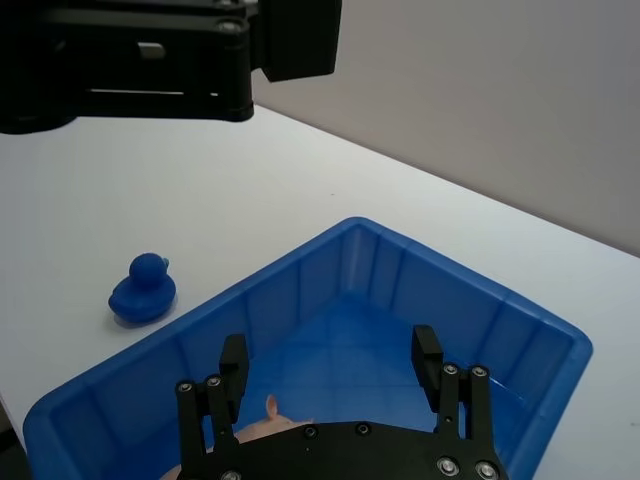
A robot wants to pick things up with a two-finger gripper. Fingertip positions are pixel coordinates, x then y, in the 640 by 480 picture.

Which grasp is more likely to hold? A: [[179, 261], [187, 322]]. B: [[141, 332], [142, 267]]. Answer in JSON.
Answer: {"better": "B", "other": "slips"}

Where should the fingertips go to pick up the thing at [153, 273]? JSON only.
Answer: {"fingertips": [[89, 304], [194, 286]]}

